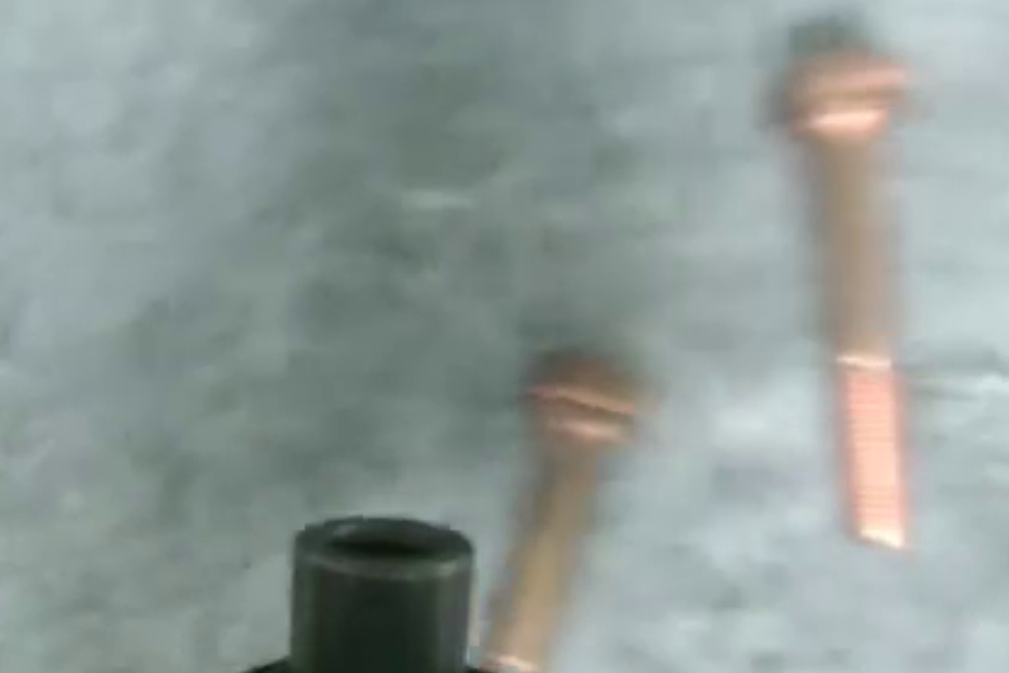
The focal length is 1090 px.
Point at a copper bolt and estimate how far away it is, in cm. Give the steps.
Position in the image: (845, 90)
Edge pixels: (846, 49), (849, 519)
Span in the image = √((849 − 846)² + (519 − 49)²) = 470 px
True span ≈ 6.9 cm
Depth = focal length × true span / span in the image = 1090 × 6.9 / 470 = 16.0 cm
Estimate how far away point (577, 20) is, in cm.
15.6
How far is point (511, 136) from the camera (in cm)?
15.6
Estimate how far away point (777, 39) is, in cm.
15.9
